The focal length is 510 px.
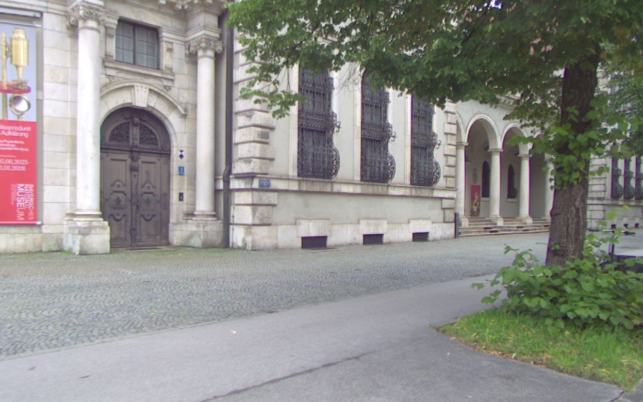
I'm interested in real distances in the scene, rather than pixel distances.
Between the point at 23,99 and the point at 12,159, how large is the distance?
148 centimetres

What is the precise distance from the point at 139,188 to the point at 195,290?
286 inches

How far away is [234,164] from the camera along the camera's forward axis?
14.9 metres

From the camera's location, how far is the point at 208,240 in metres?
14.7

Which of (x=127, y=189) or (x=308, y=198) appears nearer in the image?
(x=127, y=189)

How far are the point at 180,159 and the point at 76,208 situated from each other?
12.0 feet

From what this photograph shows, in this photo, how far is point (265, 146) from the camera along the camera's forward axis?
48.1 feet

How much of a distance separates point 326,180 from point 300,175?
126 centimetres

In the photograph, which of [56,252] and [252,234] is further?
[252,234]

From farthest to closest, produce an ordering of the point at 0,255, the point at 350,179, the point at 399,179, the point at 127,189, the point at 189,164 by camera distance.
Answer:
the point at 399,179 > the point at 350,179 > the point at 189,164 > the point at 127,189 > the point at 0,255

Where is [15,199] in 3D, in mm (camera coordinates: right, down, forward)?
(-7623, -38, 11893)

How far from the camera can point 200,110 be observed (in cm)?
1487

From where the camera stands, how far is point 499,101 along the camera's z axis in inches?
257

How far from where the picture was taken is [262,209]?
14520 mm

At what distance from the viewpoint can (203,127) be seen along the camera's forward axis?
14.9 meters

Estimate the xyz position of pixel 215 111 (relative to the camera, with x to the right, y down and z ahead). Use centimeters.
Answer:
(-326, -266, 1553)

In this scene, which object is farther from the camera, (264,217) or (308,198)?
(308,198)

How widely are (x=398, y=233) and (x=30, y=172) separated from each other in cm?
1270

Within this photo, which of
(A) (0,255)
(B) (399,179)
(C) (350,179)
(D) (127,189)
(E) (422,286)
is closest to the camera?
(E) (422,286)

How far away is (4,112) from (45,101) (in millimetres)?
1002

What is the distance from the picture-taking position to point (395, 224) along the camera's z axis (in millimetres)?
19344

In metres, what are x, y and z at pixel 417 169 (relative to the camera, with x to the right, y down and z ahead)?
(3.77, -1.19, 21.23)

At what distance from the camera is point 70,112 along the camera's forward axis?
1266 cm
